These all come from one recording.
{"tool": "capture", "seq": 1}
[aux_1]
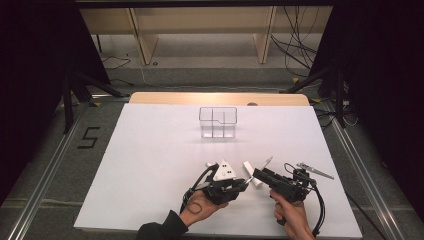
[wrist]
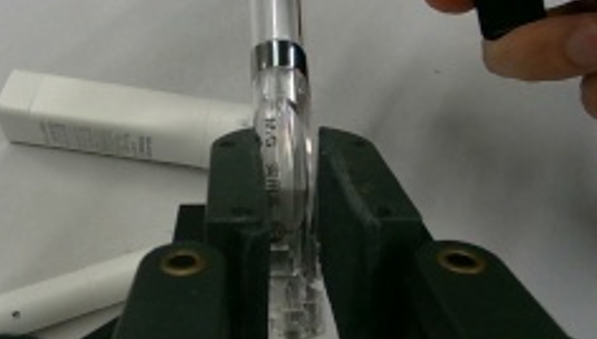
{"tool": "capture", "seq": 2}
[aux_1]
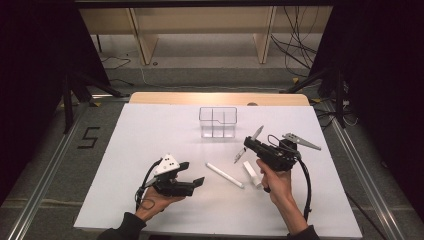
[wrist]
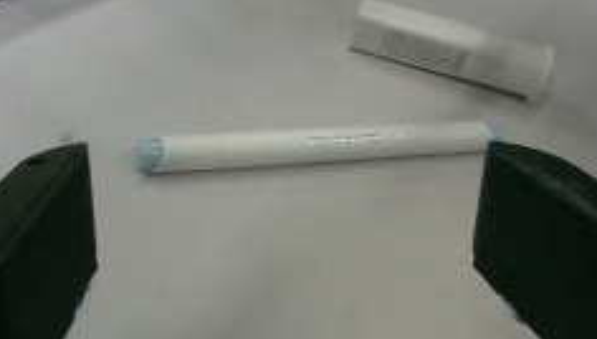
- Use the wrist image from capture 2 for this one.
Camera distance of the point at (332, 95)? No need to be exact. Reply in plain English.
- About 0.24 meters from the camera.
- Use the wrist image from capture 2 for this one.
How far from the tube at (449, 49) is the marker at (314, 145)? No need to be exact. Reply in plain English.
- Around 0.09 meters.
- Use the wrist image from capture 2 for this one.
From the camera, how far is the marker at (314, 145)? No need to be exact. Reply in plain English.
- Looks like 0.21 meters.
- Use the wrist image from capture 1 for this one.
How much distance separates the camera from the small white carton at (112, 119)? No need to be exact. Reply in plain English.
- It's about 0.18 meters away.
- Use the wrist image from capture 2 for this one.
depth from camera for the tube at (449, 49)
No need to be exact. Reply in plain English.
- Depth: 0.25 meters.
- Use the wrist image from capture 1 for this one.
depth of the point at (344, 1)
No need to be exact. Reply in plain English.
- The camera is 0.27 meters from the point at (344, 1).
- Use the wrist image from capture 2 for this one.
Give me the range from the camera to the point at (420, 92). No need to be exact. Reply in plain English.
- It's 0.26 meters away.
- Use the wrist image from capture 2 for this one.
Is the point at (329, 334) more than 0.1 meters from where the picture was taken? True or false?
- true
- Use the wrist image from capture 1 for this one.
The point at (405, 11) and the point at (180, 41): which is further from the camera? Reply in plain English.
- The point at (405, 11), by depth.
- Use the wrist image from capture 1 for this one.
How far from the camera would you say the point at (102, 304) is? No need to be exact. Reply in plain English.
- 0.16 meters or so.
